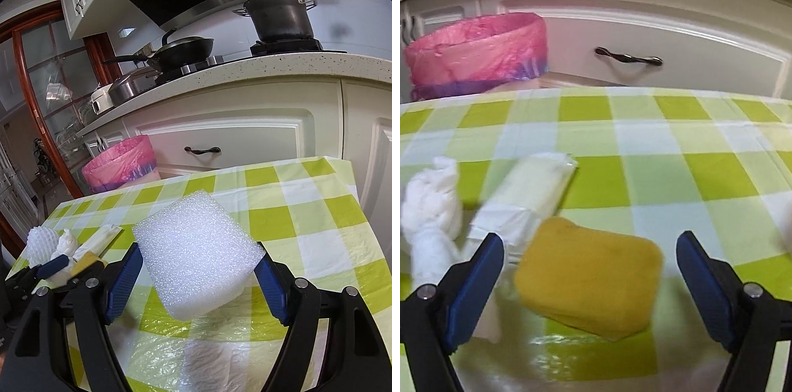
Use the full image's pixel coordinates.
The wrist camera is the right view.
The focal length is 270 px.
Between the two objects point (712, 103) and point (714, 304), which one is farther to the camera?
point (712, 103)

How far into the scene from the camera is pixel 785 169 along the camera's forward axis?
218mm

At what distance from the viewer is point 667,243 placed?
0.557 feet

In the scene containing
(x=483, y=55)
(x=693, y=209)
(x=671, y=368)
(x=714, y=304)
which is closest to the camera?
(x=714, y=304)

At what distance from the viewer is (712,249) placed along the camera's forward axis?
165mm

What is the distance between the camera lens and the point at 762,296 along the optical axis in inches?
2.79

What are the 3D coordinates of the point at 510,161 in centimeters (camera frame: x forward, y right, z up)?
(22.4, -7.3, 2.9)

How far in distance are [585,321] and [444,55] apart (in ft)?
1.136

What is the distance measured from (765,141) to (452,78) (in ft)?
1.312

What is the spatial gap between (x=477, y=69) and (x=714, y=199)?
1.063ft

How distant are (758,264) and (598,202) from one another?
0.122 meters

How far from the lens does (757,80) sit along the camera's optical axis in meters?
0.356

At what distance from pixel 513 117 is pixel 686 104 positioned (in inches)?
7.83

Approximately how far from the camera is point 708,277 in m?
0.087

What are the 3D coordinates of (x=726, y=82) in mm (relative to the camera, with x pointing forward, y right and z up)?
(385, 218, 183)

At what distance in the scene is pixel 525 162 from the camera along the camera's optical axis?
0.620 feet

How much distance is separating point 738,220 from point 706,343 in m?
0.096

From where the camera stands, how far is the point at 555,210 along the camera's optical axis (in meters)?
0.179

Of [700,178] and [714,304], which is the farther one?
[700,178]

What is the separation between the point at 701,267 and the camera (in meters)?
0.094

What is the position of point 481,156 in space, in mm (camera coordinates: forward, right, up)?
(227, -103, 34)

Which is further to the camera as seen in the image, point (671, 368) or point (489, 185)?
point (489, 185)

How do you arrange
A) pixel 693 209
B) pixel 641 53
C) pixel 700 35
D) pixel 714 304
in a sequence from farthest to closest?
pixel 641 53 → pixel 700 35 → pixel 693 209 → pixel 714 304
